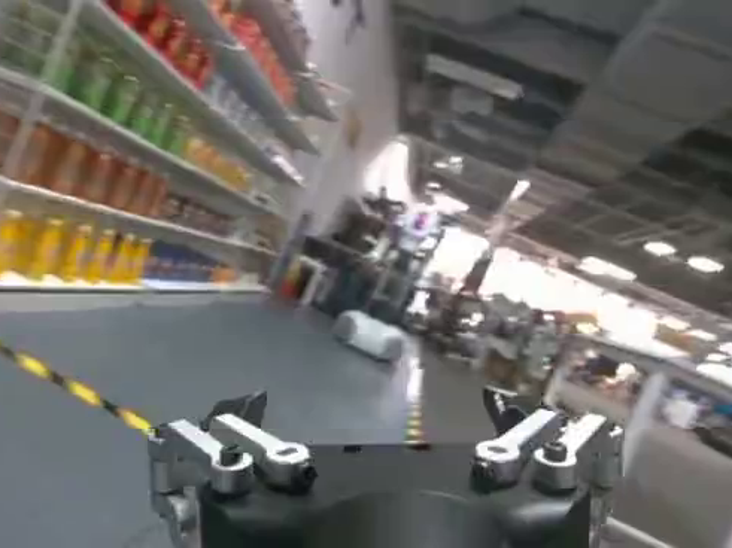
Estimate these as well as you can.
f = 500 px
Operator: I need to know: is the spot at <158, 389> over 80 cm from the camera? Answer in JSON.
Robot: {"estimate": true}
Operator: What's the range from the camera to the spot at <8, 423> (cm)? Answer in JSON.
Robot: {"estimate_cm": 105}
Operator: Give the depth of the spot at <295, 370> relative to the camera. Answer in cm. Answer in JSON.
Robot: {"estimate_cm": 264}
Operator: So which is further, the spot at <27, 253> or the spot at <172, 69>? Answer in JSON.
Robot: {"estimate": "spot at <172, 69>"}
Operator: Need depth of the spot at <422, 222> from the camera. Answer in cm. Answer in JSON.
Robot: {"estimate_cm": 394}
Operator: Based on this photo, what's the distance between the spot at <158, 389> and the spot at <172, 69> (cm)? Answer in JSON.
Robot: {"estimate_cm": 127}
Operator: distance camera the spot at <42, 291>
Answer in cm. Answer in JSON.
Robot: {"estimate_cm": 182}
